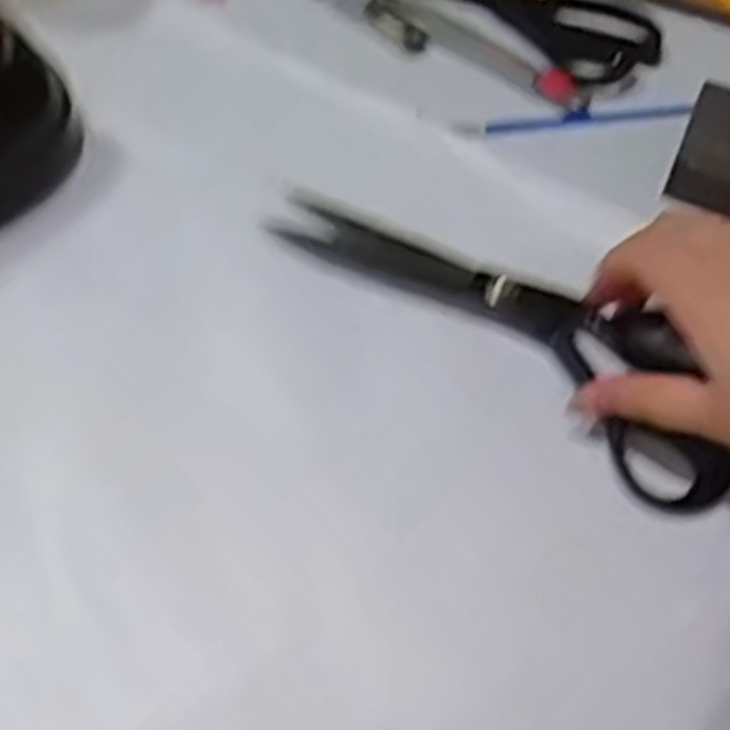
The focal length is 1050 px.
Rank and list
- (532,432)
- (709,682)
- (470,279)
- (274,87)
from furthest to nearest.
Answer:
(274,87) > (470,279) > (532,432) > (709,682)

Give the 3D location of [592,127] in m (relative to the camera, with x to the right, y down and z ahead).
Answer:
(0.122, -0.127, 0.564)

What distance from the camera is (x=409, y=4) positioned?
1.994ft

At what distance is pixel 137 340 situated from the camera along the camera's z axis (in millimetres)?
477

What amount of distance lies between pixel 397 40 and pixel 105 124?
167 millimetres

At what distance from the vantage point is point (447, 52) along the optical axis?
1.933ft

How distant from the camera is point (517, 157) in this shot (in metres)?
0.543

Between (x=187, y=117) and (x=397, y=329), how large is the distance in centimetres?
17.2

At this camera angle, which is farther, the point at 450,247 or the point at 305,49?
the point at 305,49

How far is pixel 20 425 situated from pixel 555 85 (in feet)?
1.076

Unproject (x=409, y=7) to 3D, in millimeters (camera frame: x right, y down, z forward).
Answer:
(25, -203, 608)

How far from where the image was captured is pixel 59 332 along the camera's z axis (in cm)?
47.8

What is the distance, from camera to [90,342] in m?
0.478

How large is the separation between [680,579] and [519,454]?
8.2cm

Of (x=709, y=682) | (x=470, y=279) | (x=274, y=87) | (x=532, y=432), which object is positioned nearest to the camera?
(x=709, y=682)

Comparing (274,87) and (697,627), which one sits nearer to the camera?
(697,627)

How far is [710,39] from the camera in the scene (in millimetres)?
603

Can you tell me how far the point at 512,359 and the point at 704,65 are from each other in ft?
0.788

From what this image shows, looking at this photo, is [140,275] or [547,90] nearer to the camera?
[140,275]

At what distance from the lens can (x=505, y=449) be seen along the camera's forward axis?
0.442 meters

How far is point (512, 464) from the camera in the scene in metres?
0.438

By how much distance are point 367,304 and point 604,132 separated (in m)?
0.177

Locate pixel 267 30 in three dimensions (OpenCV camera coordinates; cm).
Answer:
(-5.4, -18.6, 59.6)
